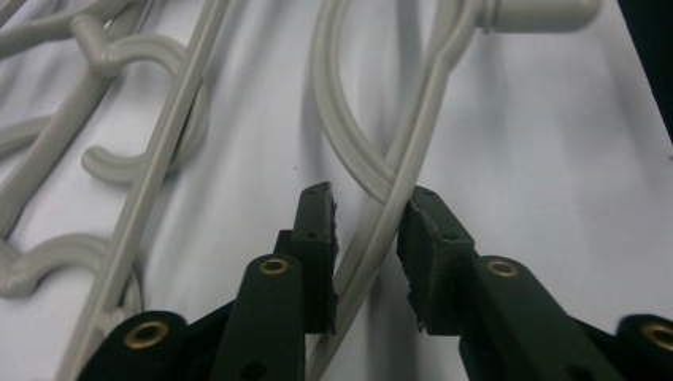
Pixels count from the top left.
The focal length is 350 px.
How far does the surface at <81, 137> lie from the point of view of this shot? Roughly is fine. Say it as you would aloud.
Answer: Seventeen centimetres
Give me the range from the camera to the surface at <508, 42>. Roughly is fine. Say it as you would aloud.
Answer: Fourteen centimetres
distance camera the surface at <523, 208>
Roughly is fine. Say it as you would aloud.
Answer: Twelve centimetres
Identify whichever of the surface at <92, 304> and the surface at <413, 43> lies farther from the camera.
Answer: The surface at <413, 43>
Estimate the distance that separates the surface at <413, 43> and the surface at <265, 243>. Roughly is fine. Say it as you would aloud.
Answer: Ten centimetres
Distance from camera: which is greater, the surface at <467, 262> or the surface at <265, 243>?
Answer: The surface at <265, 243>
